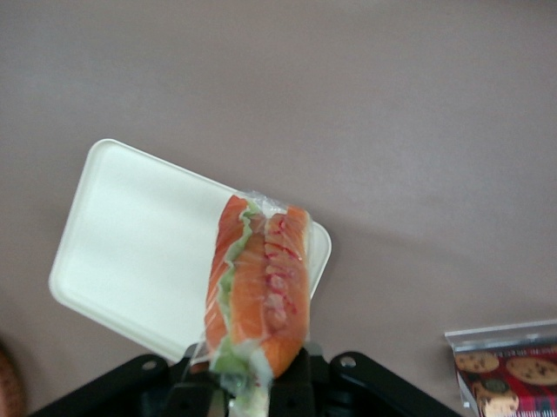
Prompt: How far does the sandwich located at column 258, row 287 lie from the point of view of this shot, in mm? Roughly is fine.
Response: ~135 mm

Prompt: How far from the camera would you say point column 117, row 78 is, in mm? Roughly is fine.
Response: ~491 mm

Prompt: Say the depth of point column 499, row 345. In mm, please. Roughly is fine.
Response: ~409 mm

Prompt: Say which is nearer to the lens: point column 113, row 233 or point column 504, row 215.
Response: point column 504, row 215

Prompt: i need the depth for point column 12, row 197
In mm, please. Roughly is fine.
Response: ~534 mm

Prompt: Estimate depth: point column 456, row 307. In mm, please. Roughly is fine.
Response: ~426 mm

